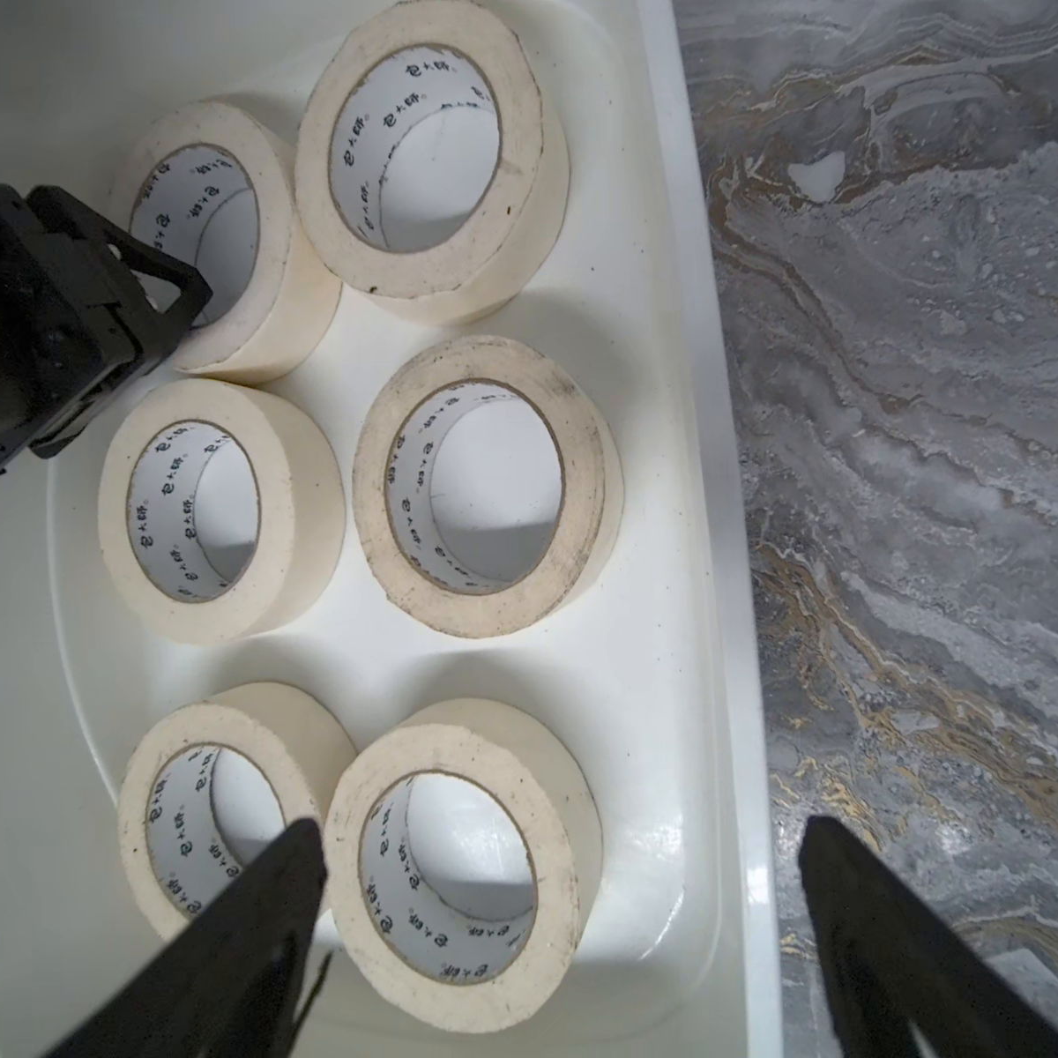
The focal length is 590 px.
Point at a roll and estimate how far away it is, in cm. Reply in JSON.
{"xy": [434, 56], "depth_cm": 25.3}
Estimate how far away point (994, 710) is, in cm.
22.3
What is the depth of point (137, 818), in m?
0.286
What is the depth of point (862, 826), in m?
0.235
